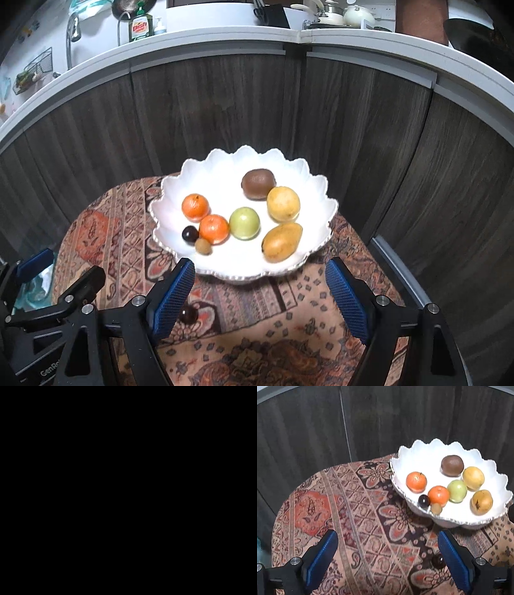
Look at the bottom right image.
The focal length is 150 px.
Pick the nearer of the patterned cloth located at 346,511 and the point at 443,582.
point at 443,582
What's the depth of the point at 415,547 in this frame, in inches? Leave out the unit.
9.5
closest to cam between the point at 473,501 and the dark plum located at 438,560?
dark plum located at 438,560
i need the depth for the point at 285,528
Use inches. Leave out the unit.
10.4
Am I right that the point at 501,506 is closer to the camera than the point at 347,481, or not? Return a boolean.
true
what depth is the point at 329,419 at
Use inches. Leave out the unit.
15.3
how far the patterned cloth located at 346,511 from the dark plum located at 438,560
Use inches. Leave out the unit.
8.0
